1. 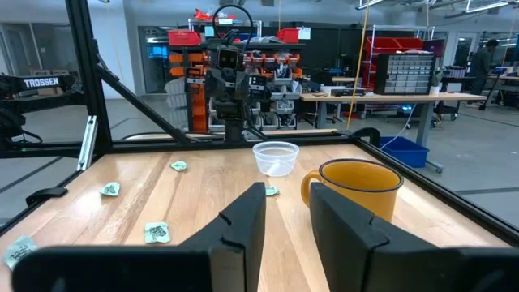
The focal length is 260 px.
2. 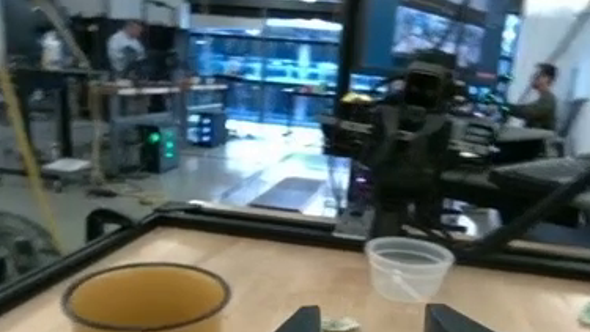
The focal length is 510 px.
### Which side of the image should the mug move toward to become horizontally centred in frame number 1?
left

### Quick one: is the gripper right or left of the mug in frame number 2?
right

